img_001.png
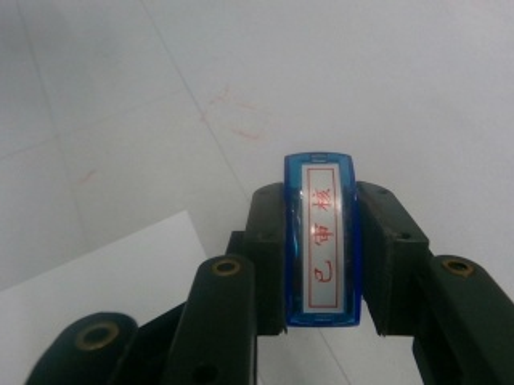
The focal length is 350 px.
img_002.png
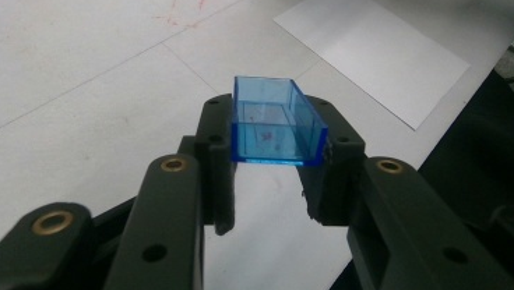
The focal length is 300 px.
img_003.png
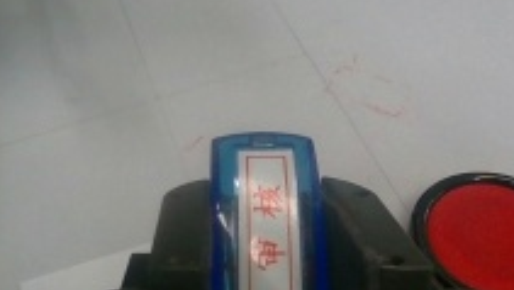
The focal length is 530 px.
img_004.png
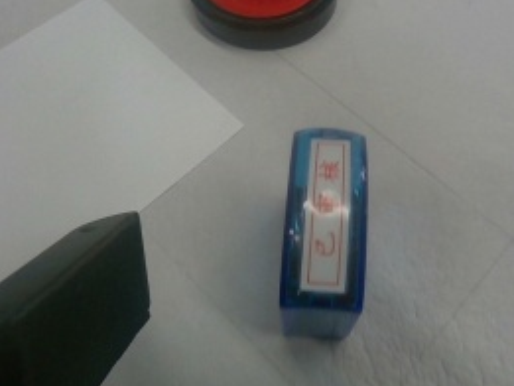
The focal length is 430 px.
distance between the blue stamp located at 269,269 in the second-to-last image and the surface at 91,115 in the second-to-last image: 232 mm
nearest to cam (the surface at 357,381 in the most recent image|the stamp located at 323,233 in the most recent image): The stamp located at 323,233 in the most recent image
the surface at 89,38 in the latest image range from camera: 206 mm
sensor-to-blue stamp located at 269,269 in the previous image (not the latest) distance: 91 mm
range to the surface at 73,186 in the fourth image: 176 mm
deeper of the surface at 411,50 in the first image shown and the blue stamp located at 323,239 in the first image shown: The surface at 411,50 in the first image shown
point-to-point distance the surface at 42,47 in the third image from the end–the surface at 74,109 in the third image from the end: 62 mm
